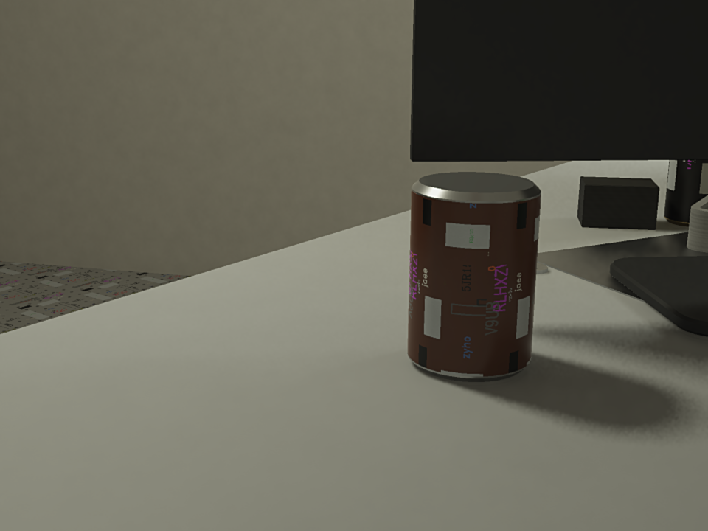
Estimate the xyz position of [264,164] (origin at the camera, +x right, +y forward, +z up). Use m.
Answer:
(-0.340, 3.622, 0.384)

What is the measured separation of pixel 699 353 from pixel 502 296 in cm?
15.2

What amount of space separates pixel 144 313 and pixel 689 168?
547 millimetres

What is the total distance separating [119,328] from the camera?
63.0 cm

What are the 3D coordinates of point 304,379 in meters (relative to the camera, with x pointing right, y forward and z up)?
(-0.029, 0.548, -0.065)

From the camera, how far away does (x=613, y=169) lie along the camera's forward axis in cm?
125.5

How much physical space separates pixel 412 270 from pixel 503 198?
71 millimetres

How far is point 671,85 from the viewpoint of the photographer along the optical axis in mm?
651

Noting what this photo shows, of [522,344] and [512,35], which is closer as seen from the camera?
[522,344]

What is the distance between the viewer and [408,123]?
345.5 centimetres

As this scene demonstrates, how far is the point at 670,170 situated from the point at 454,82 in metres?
0.39

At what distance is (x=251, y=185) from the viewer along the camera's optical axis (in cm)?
365.7

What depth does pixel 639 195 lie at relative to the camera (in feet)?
2.99

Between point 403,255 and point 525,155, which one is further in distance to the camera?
point 403,255

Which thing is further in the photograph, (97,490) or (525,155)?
(525,155)

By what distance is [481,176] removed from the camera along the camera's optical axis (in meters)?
0.56

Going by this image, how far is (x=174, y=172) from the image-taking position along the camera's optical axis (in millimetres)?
3716
